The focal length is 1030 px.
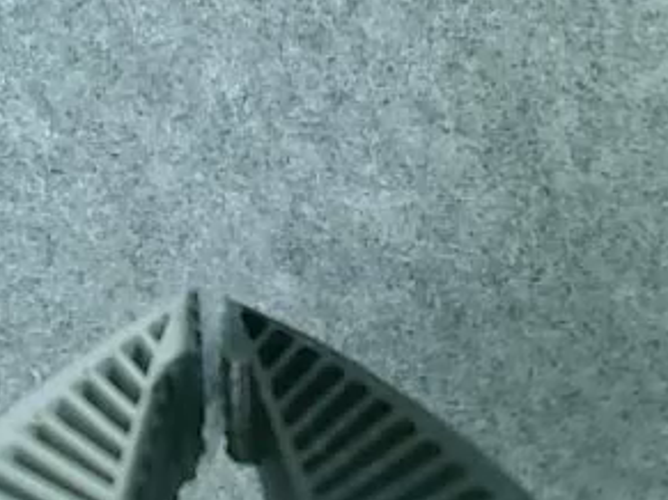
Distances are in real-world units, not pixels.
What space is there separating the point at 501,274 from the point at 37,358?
4.38 inches

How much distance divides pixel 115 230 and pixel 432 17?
0.299ft

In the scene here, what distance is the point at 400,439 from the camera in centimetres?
10.9

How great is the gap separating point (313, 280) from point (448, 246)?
0.034 meters

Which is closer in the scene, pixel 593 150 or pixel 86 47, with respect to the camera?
pixel 86 47

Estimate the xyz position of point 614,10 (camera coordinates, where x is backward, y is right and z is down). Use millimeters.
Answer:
(-255, 69, -59)

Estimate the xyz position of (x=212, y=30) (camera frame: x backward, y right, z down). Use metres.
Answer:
(-0.238, -0.028, -0.051)

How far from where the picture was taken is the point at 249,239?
243mm

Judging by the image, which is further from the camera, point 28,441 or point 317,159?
point 317,159

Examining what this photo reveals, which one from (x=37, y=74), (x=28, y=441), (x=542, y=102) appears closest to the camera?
(x=28, y=441)

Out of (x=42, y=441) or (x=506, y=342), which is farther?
(x=506, y=342)

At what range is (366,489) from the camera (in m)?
0.100

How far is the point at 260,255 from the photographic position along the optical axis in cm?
24.4

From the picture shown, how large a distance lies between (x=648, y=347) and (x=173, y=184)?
124 mm

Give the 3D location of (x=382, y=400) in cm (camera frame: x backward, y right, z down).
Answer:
(-11.3, 0.5, 1.6)

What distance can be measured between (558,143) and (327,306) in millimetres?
69

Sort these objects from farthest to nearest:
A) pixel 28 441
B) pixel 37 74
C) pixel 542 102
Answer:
pixel 542 102 > pixel 37 74 > pixel 28 441

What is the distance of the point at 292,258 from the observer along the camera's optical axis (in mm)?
245

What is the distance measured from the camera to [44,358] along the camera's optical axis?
237 mm

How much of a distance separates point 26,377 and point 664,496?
0.515 ft

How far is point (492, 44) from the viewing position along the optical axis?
250mm

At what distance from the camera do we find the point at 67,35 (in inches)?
9.16

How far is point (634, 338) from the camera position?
0.861ft
